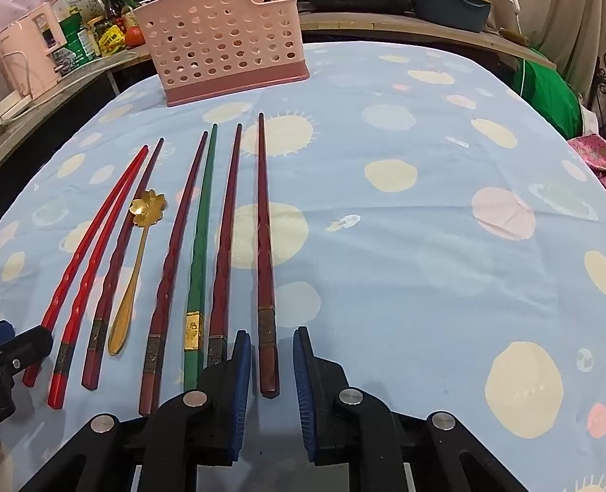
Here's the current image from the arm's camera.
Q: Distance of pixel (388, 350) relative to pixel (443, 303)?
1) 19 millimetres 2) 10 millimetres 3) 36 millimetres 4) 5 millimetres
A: 3)
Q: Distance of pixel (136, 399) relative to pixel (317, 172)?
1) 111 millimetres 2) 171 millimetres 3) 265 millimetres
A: 2)
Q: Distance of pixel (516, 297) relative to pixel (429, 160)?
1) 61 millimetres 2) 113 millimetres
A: 2)
